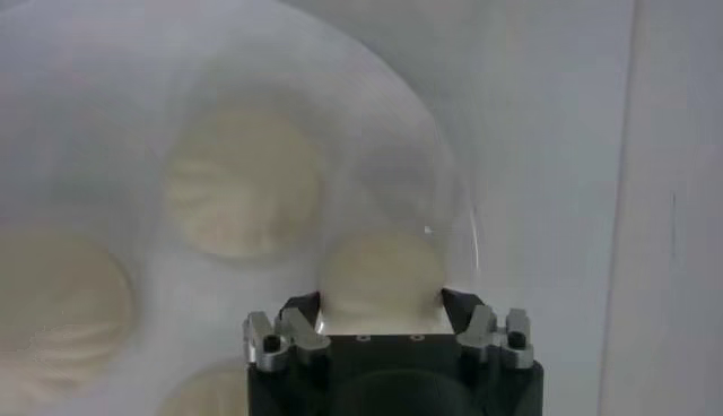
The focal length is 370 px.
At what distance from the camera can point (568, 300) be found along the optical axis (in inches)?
12.02

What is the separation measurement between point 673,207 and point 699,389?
188 mm

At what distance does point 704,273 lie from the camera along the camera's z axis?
1.186 feet

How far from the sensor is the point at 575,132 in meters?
0.30

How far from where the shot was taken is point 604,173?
311 millimetres

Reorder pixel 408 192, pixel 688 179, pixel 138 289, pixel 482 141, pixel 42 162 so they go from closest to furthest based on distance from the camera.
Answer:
pixel 42 162 < pixel 138 289 < pixel 408 192 < pixel 482 141 < pixel 688 179

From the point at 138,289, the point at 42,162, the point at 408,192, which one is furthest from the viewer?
the point at 408,192

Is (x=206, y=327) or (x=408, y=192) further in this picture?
(x=408, y=192)

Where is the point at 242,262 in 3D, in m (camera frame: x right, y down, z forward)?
(-0.070, 0.027, 0.213)

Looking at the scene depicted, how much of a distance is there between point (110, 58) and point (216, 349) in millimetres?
158

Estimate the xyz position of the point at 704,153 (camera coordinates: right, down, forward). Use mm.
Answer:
(322, -59, 350)

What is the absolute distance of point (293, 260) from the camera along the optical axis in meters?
0.23

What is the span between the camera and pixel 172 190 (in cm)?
19.7

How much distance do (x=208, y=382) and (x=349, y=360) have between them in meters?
0.11

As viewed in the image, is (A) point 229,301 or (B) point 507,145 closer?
(A) point 229,301

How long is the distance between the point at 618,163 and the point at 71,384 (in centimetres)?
40.8

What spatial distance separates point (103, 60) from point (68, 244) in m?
0.09

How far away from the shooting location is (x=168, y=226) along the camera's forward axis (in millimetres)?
199

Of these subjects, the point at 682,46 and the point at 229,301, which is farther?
the point at 682,46

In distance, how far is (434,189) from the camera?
238mm

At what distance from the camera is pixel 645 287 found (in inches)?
13.12

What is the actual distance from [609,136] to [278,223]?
282 millimetres

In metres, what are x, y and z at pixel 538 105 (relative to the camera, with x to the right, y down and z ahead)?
(0.133, -0.084, 0.284)
